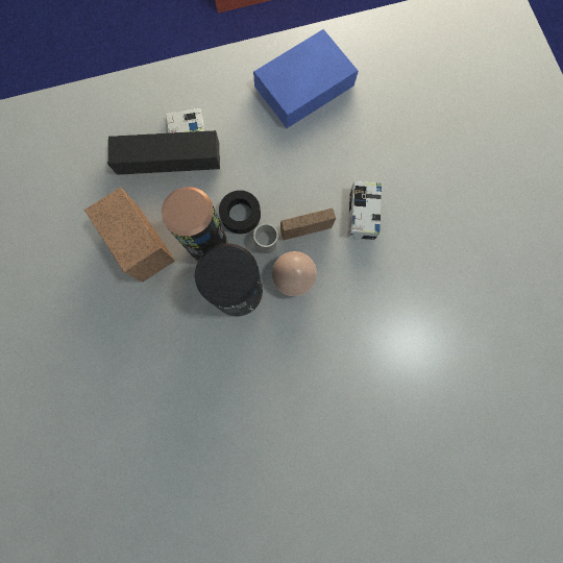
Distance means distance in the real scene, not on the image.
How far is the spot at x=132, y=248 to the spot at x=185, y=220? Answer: 0.10 meters
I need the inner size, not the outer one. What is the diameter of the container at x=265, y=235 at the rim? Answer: 0.03 meters
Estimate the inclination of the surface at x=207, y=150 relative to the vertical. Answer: 90 degrees
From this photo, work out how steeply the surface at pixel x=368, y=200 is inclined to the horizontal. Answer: 0 degrees
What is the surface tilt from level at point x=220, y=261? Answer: 0 degrees
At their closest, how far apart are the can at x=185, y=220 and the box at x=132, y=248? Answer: 0.02 meters
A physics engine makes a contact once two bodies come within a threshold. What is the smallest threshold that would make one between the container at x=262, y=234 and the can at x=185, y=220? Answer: 0.04 meters
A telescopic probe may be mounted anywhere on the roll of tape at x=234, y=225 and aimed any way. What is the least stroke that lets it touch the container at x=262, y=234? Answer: 0.01 meters
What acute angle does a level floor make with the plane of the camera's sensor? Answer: 10 degrees
